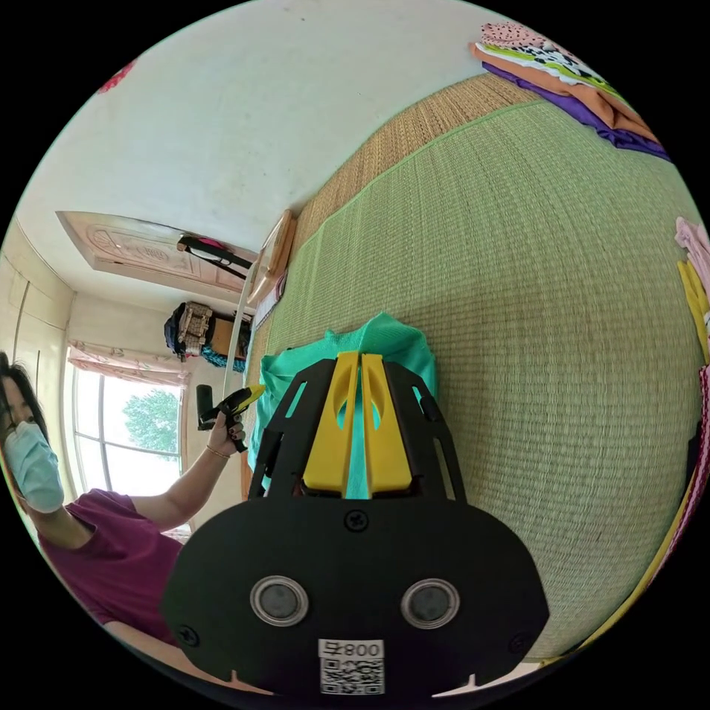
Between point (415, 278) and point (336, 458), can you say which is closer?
point (336, 458)

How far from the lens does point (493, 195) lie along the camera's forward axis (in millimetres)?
155

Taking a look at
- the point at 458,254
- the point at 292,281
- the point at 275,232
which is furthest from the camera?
the point at 275,232

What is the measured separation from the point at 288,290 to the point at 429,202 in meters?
0.48

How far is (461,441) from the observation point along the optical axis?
152 mm

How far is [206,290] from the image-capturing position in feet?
5.01

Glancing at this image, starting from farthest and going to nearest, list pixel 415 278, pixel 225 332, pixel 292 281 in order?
1. pixel 225 332
2. pixel 292 281
3. pixel 415 278

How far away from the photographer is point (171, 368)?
1905 millimetres

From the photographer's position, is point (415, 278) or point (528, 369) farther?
point (415, 278)

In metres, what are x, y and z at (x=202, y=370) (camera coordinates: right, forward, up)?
(-1.921, 2.206, -0.182)

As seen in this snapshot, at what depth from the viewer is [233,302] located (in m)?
1.71

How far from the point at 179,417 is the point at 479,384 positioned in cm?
308.4

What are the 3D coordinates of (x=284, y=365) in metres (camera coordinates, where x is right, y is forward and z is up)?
(-0.159, 0.454, -0.022)

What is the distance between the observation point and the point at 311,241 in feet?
1.70

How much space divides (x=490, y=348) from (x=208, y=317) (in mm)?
2233

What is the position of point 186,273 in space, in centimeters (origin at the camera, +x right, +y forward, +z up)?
(-136.4, 128.9, 66.3)

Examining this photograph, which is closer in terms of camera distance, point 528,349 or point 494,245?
point 528,349

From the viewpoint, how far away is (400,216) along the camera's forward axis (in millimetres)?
264

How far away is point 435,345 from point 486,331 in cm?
5.1

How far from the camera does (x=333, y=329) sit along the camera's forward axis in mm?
350

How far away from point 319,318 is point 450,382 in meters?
0.29

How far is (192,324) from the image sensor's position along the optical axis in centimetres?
160.9
